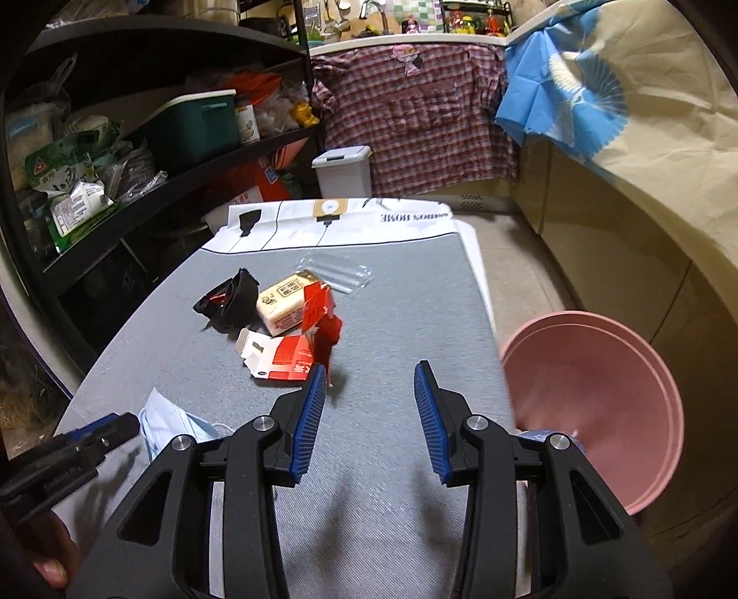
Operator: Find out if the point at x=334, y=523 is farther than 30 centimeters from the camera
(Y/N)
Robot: N
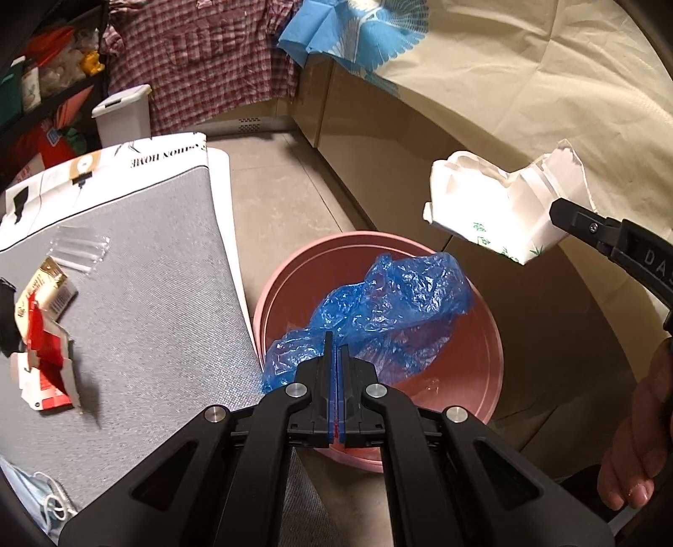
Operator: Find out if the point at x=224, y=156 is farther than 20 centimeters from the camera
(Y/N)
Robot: Y
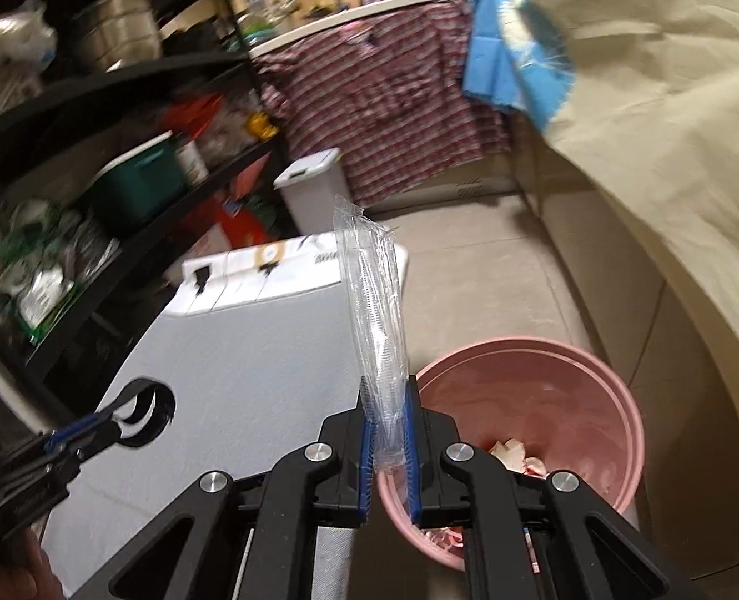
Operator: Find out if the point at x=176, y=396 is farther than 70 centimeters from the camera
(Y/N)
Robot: N
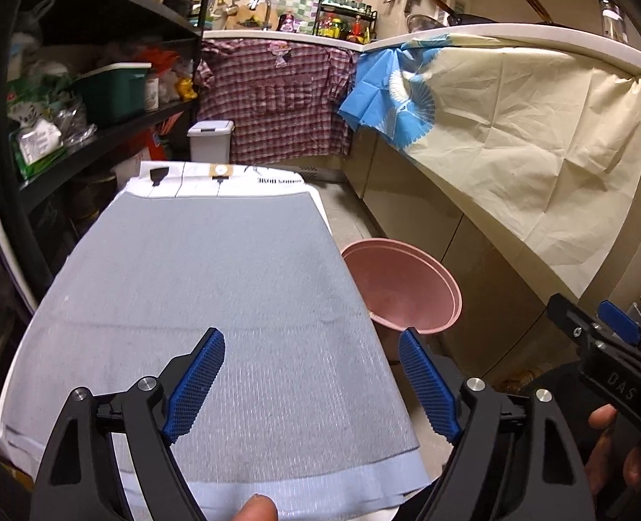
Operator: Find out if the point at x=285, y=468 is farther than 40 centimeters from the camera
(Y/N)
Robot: N
